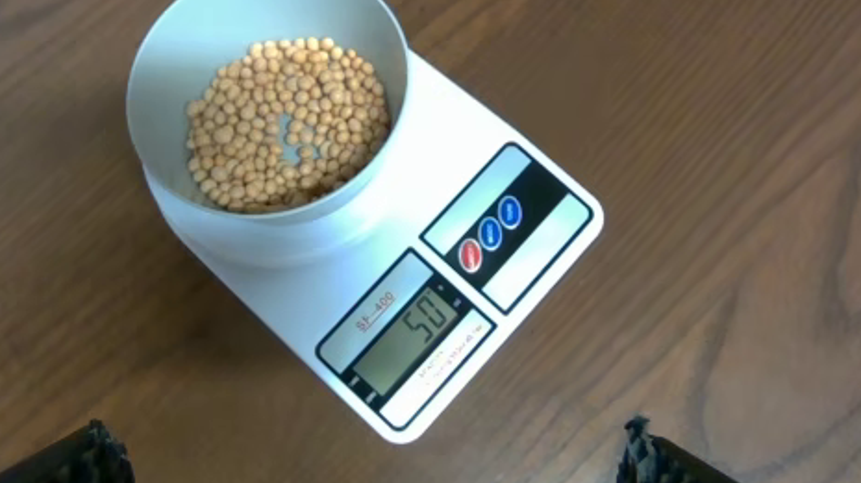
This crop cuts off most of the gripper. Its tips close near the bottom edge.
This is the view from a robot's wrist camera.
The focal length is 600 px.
Operator question: is the display to the gripper's left in this view? True or false? false
How much distance separates the camera from the scale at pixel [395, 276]? Use a full sentence. The camera's distance to the scale comes out to 11.2 inches.
Robot self-check: advance 4 inches in gripper direction; still short of the display? True or false? true
